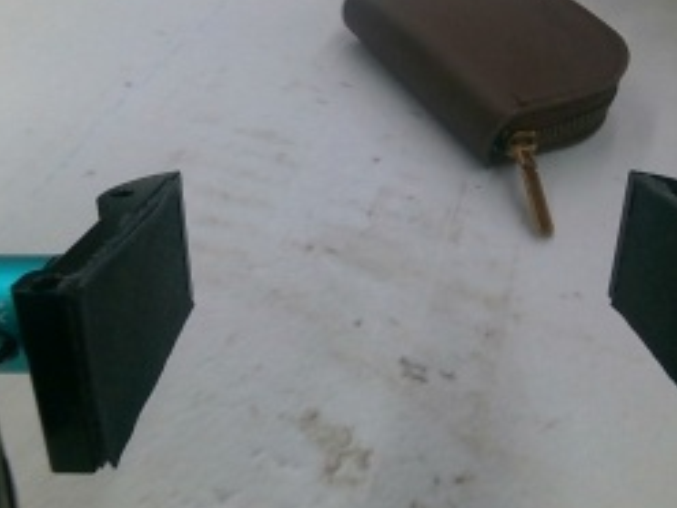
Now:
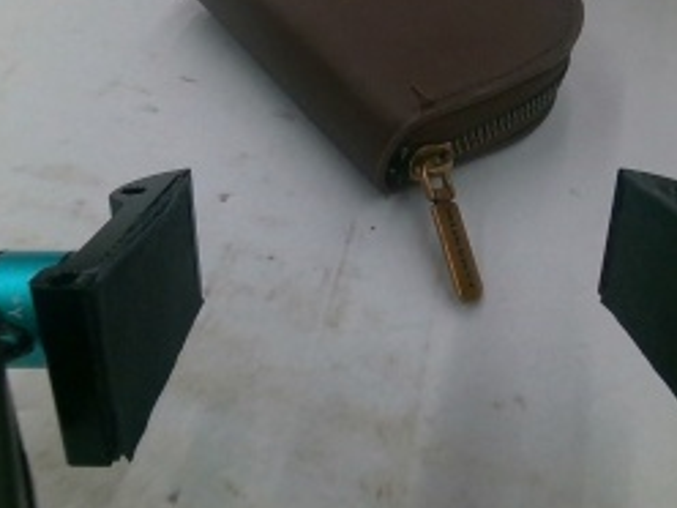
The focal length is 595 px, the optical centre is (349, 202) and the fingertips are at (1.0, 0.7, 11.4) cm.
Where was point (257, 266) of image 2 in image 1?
[402, 202]
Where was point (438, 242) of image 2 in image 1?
[525, 196]
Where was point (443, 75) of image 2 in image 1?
[532, 87]
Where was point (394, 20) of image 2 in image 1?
[498, 51]
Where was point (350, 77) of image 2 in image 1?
[470, 84]
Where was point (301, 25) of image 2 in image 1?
[435, 50]
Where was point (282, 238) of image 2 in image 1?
[417, 187]
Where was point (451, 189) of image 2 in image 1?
[535, 163]
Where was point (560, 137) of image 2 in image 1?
[609, 144]
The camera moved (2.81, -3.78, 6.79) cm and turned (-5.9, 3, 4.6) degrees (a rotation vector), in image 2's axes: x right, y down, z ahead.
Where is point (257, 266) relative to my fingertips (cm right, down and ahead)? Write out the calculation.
In image 1: (402, 202)
Lens distortion: small
Corrected for the turn = (402, 202) rotated by (5.9, -3, -4.6) degrees = (368, 138)
Shift in y = 138 - 266 = -128 px
Pixels from centre = 138 - 202 = -64 px
Depth = (focal length · move down - pixels from centre · move ahead) / shift = (595 · (-3.78) - (-64) · 6.79) / (-128) = (-2249.1 - (-434.56)) / (-128) = -1814.54 / (-128) = 14.2 cm
Right of the camera = (x - centre x) · depth / focal length = (257 - 349) · 14.2 / 595 = -2.2 cm
Down from the camera = (y - centre y) · depth / focal length = (266 - 202) · 14.2 / 595 = 1.5 cm
Offset = (right, down, depth) - fingertips = (-2.2, 1.5, 14.2) - (1.0, 0.7, 11.4) = (-3.2, 0.8, 2.8) cm
Would the fingertips close on that exact spot? no
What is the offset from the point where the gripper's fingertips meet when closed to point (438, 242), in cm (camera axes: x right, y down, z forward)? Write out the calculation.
In image 1: (525, 196)
Lens distortion: small
Corrected for the turn = (525, 196) rotated by (5.9, -3, -4.6) degrees = (489, 122)
Shift in y = 122 - 242 = -120 px
Pixels from centre = 122 - 202 = -80 px
Depth = (focal length · move down - pixels from centre · move ahead) / shift = (595 · (-3.78) - (-80) · 6.79) / (-120) = (-2249.1 - (-543.2)) / (-120) = -1705.9 / (-120) = 14.2 cm
Right of the camera = (x - centre x) · depth / focal length = (438 - 349) · 14.2 / 595 = 2.1 cm
Down from the camera = (y - centre y) · depth / focal length = (242 - 202) · 14.2 / 595 = 1.0 cm
Offset = (right, down, depth) - fingertips = (2.1, 1.0, 14.2) - (1.0, 0.7, 11.4) = (1.1, 0.3, 2.8) cm
Would the fingertips close on that exact spot? no
